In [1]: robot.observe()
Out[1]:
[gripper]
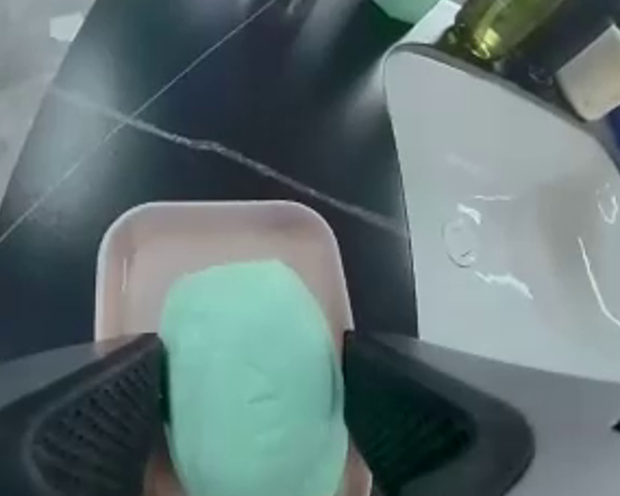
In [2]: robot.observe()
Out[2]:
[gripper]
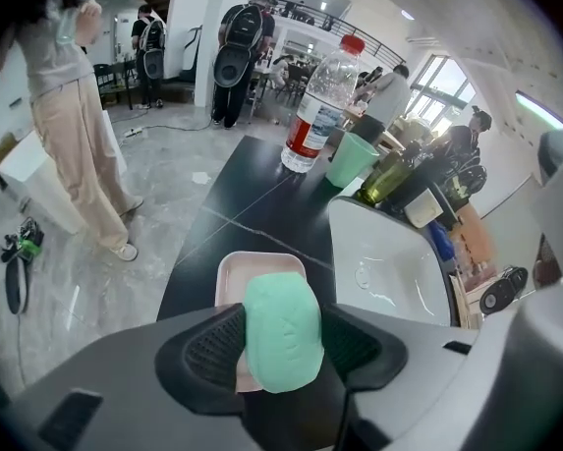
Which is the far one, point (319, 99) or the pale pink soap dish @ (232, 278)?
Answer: Seen from the camera, of point (319, 99) and the pale pink soap dish @ (232, 278) the further one is point (319, 99).
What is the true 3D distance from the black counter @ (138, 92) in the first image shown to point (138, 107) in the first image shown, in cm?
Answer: The distance of the black counter @ (138, 92) in the first image shown from point (138, 107) in the first image shown is about 0.9 centimeters.
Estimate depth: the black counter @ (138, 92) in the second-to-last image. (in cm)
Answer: From where the picture was taken, the black counter @ (138, 92) in the second-to-last image is about 12.9 centimeters away.
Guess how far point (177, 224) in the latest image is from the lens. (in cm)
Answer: Point (177, 224) in the latest image sits 96.6 centimeters from the camera.
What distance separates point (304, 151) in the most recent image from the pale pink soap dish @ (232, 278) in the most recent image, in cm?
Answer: The 3D distance between point (304, 151) in the most recent image and the pale pink soap dish @ (232, 278) in the most recent image comes to 22.3 centimeters.
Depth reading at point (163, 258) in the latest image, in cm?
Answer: Point (163, 258) in the latest image appears at a camera distance of 81.8 centimeters.
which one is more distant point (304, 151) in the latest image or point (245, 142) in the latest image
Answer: Seen from the camera, of point (304, 151) in the latest image and point (245, 142) in the latest image the further one is point (245, 142) in the latest image.
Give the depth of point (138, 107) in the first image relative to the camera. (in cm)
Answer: From where the picture was taken, point (138, 107) in the first image is about 12.8 centimeters away.
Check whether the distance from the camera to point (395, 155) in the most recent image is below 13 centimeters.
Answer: no
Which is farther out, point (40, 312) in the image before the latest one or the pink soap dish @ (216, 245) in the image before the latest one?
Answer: Out of point (40, 312) in the image before the latest one and the pink soap dish @ (216, 245) in the image before the latest one, the one further from the camera is the pink soap dish @ (216, 245) in the image before the latest one.
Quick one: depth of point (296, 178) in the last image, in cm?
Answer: From the lens, point (296, 178) in the last image is about 26.7 centimeters away.
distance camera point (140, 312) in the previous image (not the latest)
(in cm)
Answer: Point (140, 312) in the previous image (not the latest) lies at roughly 12.1 centimeters from the camera.
